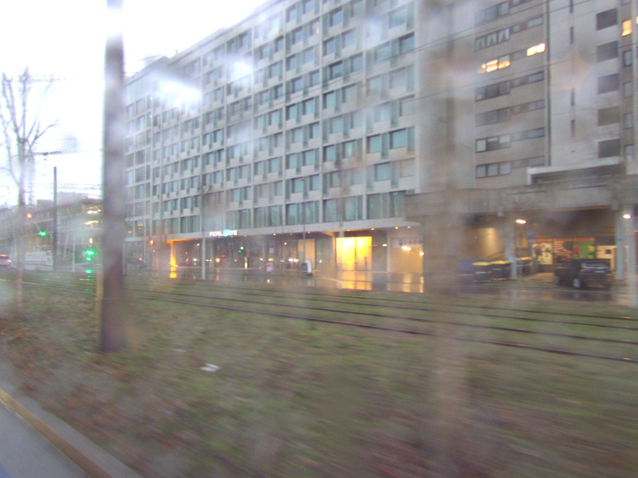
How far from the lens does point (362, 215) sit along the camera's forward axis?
4224cm

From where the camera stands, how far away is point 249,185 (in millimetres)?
54365

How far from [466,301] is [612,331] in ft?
17.9

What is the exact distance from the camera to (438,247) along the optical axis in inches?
1577

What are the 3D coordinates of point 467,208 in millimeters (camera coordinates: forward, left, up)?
(32609, -11302, 2231)

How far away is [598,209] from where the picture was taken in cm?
3422

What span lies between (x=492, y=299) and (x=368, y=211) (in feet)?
94.8

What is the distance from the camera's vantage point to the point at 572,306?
470 inches

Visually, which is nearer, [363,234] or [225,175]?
[363,234]

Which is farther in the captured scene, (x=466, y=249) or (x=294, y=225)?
(x=294, y=225)

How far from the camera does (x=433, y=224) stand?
39.4m

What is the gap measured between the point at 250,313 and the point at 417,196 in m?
27.0

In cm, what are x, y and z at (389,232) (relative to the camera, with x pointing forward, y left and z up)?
(4280, -707, 59)

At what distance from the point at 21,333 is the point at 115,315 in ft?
10.0

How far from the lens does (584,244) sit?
114ft

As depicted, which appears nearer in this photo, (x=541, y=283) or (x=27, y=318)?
(x=27, y=318)

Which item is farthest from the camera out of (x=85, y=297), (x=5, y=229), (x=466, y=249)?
(x=5, y=229)

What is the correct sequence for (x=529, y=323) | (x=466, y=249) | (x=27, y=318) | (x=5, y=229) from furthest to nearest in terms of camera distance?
(x=5, y=229)
(x=466, y=249)
(x=27, y=318)
(x=529, y=323)

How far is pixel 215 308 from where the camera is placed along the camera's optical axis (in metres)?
11.4

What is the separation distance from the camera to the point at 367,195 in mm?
42136

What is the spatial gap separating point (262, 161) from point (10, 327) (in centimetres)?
4592

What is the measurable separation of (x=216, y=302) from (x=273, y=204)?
39236 mm

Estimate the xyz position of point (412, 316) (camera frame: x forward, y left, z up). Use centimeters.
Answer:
(959, -208, -168)
